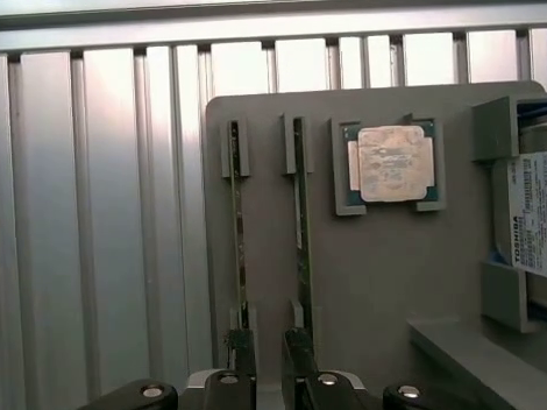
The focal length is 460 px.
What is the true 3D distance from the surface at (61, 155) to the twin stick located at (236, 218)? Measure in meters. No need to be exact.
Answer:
0.12
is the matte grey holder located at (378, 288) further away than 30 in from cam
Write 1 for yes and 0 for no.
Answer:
0
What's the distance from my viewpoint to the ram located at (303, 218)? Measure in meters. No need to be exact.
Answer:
0.26
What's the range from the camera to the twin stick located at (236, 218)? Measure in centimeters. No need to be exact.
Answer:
26
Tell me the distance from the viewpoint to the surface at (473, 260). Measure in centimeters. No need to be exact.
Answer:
29
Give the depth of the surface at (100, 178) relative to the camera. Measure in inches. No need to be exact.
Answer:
11
